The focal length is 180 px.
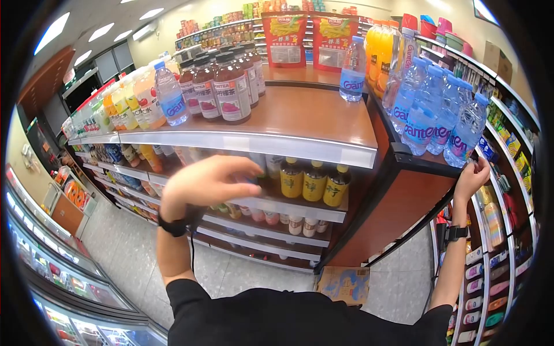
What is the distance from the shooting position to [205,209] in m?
0.314

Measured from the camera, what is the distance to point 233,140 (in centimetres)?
38.7

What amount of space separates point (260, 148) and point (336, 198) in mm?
273

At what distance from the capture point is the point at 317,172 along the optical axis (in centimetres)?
47.6

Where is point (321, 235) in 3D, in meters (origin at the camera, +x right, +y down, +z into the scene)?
(0.227, 0.287, 0.815)

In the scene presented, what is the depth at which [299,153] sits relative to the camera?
35.2 cm

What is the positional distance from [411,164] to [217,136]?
43.2 cm

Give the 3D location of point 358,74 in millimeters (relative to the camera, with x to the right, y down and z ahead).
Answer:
(228, -282, 387)

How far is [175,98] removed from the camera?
0.393 metres

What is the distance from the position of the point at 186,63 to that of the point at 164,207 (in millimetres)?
369

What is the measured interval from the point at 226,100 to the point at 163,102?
199 millimetres

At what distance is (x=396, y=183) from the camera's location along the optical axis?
311 mm

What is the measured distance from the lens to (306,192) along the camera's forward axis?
528mm

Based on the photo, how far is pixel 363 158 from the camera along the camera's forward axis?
0.327 meters

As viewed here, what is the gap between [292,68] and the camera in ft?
2.214

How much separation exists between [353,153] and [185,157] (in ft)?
1.756

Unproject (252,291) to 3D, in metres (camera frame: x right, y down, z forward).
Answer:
(-0.063, 0.314, 0.413)
